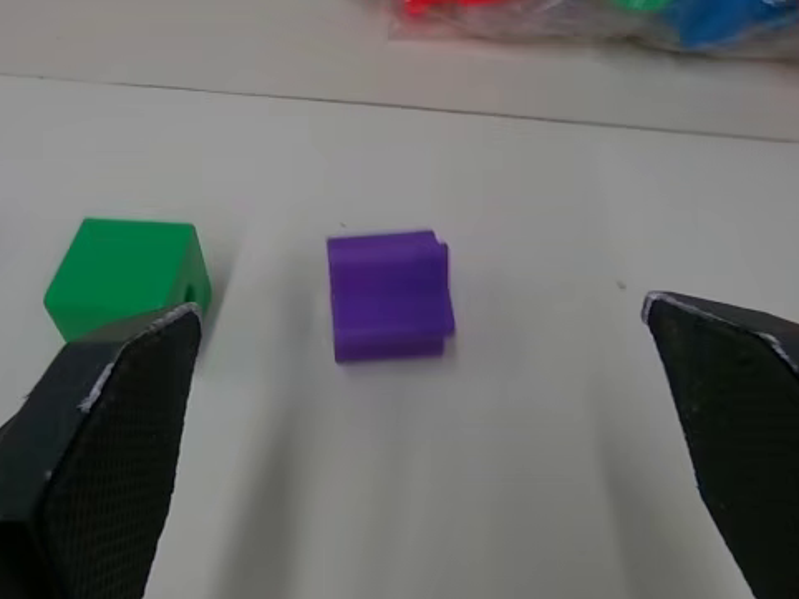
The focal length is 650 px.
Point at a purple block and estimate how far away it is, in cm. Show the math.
Pixel: (392, 296)
Edge pixels: (386, 232), (396, 357)
Size in pixels = sqrt((396 - 386)^2 + (357 - 232)^2) = 125 px
Real size ≈ 3.2 cm
Distance from the camera = focal length * real size / size in pixels = 650 * 3.2 / 125 = 16.6 cm
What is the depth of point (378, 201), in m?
0.210
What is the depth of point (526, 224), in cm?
20.4
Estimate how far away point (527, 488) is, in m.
0.145
